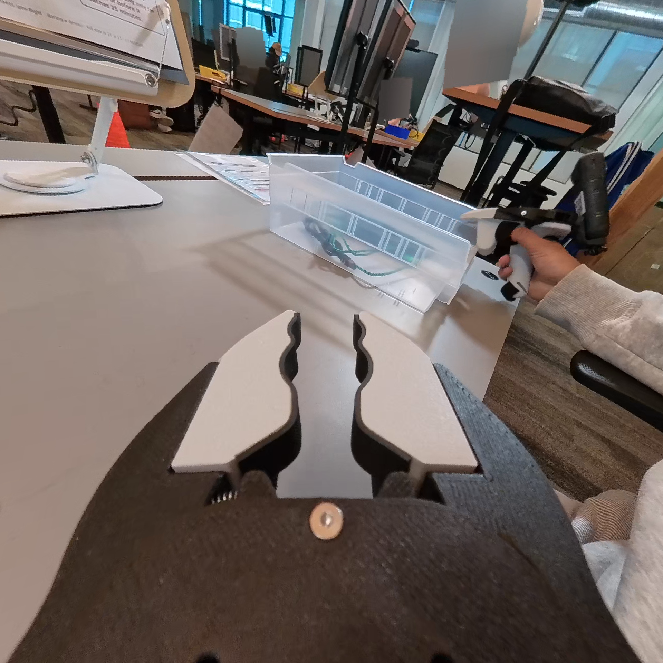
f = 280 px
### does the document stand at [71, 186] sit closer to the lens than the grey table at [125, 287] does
no

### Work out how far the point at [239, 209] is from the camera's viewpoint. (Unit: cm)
~46.3cm

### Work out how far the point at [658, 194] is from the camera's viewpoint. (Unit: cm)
~187.5cm

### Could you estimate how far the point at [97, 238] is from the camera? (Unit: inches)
~11.9in

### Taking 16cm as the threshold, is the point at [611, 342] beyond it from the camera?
yes

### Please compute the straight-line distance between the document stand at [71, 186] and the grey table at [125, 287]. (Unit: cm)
~22.6cm

